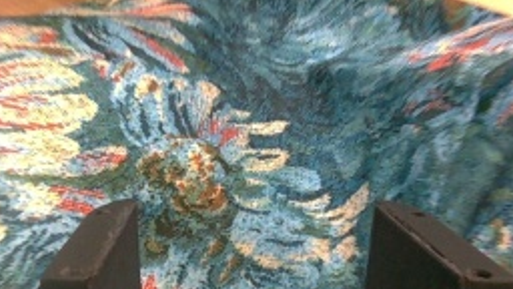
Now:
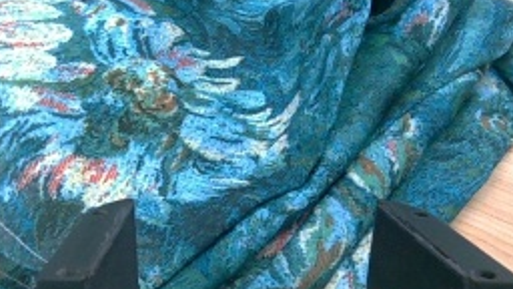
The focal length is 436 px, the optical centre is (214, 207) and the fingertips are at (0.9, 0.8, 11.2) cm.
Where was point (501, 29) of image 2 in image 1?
out of view
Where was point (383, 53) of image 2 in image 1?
[473, 147]
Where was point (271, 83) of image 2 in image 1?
[325, 161]
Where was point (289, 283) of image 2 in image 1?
out of view
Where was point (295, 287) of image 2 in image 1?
out of view
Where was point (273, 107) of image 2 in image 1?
[331, 194]
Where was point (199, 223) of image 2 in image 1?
out of view
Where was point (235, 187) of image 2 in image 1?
out of view
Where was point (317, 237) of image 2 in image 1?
out of view
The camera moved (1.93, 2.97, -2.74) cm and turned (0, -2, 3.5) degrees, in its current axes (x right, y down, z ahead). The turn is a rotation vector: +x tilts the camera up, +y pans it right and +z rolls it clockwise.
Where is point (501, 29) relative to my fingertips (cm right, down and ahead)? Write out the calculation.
In image 1: out of view, so can't triangulate
Depth: about 17.9 cm
Right of the camera = (x - centre x) * depth / focal length = (501 - 214) * 17.9 / 436 = 11.8 cm
Down from the camera = (y - centre y) * depth / focal length = (29 - 207) * 17.9 / 436 = -7.3 cm
Offset = (right, down, depth) - fingertips = (11.8, -7.3, 17.9) - (0.9, 0.8, 11.2) = (10.9, -8.1, 6.7) cm
Between the fingers? no
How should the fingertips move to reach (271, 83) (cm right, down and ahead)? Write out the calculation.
In image 1: (325, 161)
Lens distortion: small
With the camera's turn undone = (325, 161) rotated by (0, 2, -3.5) degrees = (338, 153)
Parallax in y = 153 - 83 = 70 px
Pixels from centre = 153 - 207 = -54 px
Depth = (focal length * move down - pixels from centre * move ahead) / parallax = (436 * 2.97 - (-54) * (-2.74)) / 70 = (1294.92 - 147.96) / 70 = 1146.96 / 70 = 16.4 cm
Right of the camera = (x - centre x) * depth / focal length = (271 - 214) * 16.4 / 436 = 2.1 cm
Down from the camera = (y - centre y) * depth / focal length = (83 - 207) * 16.4 / 436 = -4.7 cm
Offset = (right, down, depth) - fingertips = (2.1, -4.7, 16.4) - (0.9, 0.8, 11.2) = (1.2, -5.5, 5.2) cm
Between the fingers? no
